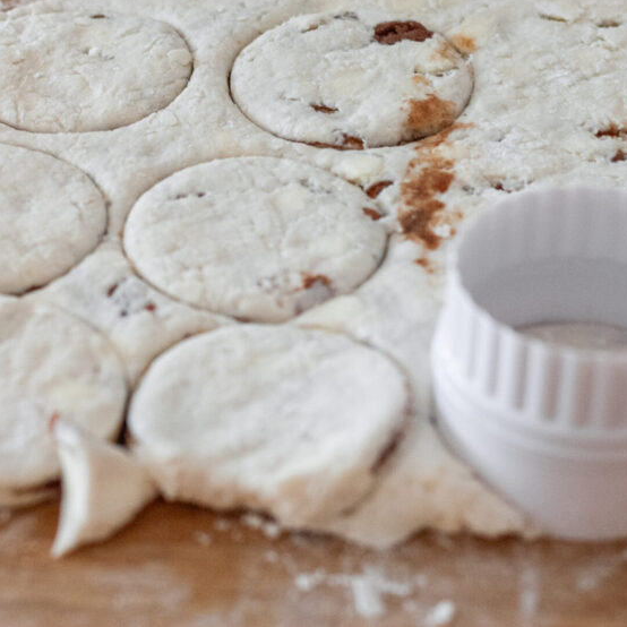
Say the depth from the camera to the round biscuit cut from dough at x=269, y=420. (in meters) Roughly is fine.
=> approx. 0.46 m
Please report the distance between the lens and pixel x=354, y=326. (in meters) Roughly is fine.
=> approx. 0.48 m
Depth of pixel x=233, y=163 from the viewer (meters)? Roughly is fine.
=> approx. 0.53 m
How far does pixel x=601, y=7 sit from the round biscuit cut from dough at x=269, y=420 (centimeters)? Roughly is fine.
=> approx. 21 cm
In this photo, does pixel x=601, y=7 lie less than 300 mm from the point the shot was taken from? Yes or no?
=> no
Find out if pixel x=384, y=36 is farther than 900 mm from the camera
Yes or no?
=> no
